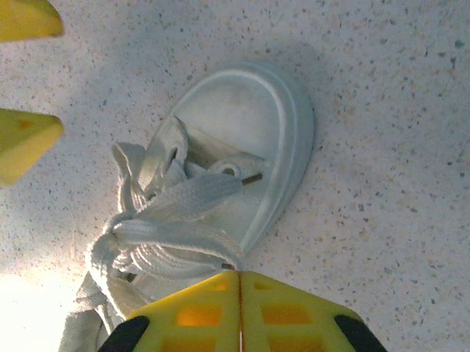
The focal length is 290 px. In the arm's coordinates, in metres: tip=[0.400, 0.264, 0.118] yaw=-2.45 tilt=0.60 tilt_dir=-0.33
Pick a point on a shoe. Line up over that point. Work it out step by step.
Shoe: pixel (242, 138)
Where the gripper would land: (292, 236)
Error right in the image ≈ -0.017 m
Error up in the image ≈ 0.058 m
Image right, in the arm's axes = (cos(yaw), sin(yaw)) = (cos(-2.45), sin(-2.45)) = (-0.770, -0.638)
Image up, in the arm's axes = (-sin(yaw), cos(yaw)) = (0.638, -0.770)
Move = error right × image right + error up × image up = -0.017 × (-0.770, -0.638) + 0.058 × (0.638, -0.770) = (0.050, -0.034) m
Target = tip + move = (0.400, 0.264) + (0.050, -0.034) = (0.450, 0.230) m
Distance to move = √(0.050² + (-0.034)²) = 0.060 m
Already lined up (within 0.02 m)? 0.060 ≥ 0.02, so no
